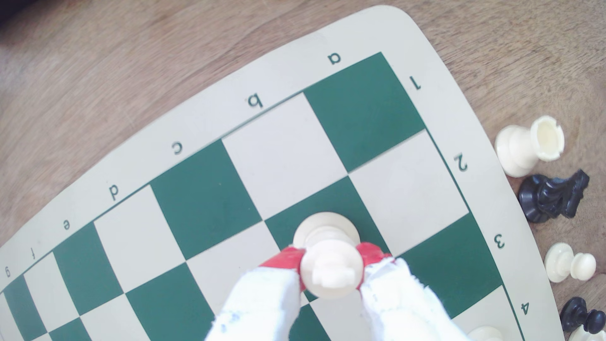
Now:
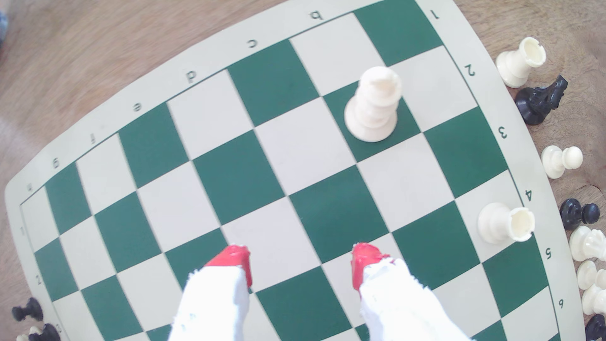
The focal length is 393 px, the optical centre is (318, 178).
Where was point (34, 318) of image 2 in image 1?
out of view
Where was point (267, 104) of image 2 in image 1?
[199, 231]
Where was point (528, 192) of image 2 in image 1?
[525, 305]
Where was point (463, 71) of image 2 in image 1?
[451, 166]
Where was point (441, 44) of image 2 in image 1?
[423, 127]
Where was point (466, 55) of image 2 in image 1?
[456, 141]
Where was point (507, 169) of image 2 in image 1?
[501, 284]
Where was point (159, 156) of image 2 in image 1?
[97, 283]
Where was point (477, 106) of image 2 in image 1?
[469, 212]
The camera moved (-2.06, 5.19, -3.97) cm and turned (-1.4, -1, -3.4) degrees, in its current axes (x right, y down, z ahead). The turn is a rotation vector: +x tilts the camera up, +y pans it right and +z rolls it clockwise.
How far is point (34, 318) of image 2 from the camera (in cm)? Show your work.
Match in image 1: out of view, so can't triangulate
Depth by eye ≈ 18.1 cm
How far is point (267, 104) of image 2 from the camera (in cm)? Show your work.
Match in image 1: (199, 231)
Lens distortion: too large to triangulate
Depth by eye ≈ 19.1 cm
